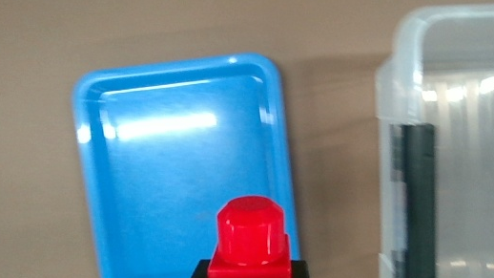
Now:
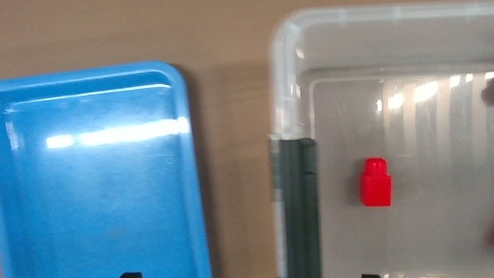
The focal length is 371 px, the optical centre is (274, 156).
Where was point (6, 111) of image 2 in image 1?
[101, 99]
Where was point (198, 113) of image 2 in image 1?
[288, 103]
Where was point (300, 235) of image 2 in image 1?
[422, 211]
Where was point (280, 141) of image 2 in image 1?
[403, 127]
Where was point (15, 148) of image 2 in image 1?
[108, 135]
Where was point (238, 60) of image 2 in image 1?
[324, 54]
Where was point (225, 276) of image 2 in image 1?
[306, 258]
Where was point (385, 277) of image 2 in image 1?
[455, 258]
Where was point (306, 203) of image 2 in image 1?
[427, 182]
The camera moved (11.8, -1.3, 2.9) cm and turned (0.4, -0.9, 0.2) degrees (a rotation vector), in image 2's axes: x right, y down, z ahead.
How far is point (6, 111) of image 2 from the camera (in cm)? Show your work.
Same point in image 1: (101, 99)
Lens distortion: small
Corrected for the turn = (101, 99) rotated by (-0.4, 0.9, -0.2) degrees = (108, 103)
Parallax in x = 108 − 6 = 102 px
Pixels from centre = 108 − 274 = -166 px
Depth = (focal length × move right − pixels from centre × move ahead) / parallax = (371 × 11.8 − (-166) × 2.9) / 102 = (4377.8 − (-481.4)) / 102 = 4859.2 / 102 = 47.6 cm
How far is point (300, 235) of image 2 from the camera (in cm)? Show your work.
Same point in image 1: (422, 211)
Lens distortion: small
Corrected for the turn = (422, 211) rotated by (-0.4, 0.9, -0.2) degrees = (429, 213)
Parallax in x = 429 − 300 = 129 px
Pixels from centre = 429 − 274 = 155 px
Depth = (focal length × move right − pixels from centre × move ahead) / parallax = (371 × 11.8 − 155 × 2.9) / 129 = (4377.8 − 449.5) / 129 = 3928.3 / 129 = 30.5 cm
